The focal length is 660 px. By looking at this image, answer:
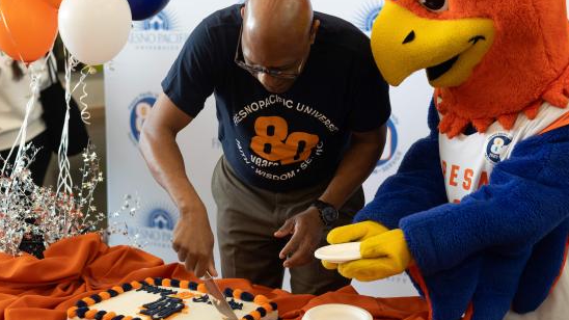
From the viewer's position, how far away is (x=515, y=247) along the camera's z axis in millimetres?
1133

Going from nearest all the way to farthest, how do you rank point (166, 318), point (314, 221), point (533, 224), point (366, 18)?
point (533, 224)
point (166, 318)
point (314, 221)
point (366, 18)

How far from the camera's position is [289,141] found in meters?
1.69

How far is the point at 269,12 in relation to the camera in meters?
1.34

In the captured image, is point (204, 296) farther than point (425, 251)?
Yes

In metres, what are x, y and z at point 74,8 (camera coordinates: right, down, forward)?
(-0.52, -0.37, 1.64)

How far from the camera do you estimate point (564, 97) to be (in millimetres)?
1142

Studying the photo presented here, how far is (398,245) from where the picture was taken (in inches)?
44.3

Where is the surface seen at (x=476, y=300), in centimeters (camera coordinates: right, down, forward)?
(35, 26, 121)

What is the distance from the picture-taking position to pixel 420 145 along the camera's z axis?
4.67 feet

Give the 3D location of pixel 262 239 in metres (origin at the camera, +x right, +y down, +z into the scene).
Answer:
(-0.06, 0.22, 1.88)

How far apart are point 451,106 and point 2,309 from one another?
1.00 meters

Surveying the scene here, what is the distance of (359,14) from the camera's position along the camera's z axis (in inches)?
94.5

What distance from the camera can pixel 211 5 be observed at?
2749mm

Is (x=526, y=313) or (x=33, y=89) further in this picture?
(x=33, y=89)

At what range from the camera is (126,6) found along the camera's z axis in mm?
1716

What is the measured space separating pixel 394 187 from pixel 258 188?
1.81ft

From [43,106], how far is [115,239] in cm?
75

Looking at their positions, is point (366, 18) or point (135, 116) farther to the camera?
point (135, 116)

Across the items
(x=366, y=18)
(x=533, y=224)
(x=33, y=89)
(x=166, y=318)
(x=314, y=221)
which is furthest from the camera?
(x=366, y=18)

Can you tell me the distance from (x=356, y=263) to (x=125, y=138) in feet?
7.33

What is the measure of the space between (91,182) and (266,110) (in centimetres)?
70

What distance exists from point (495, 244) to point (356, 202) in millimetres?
806
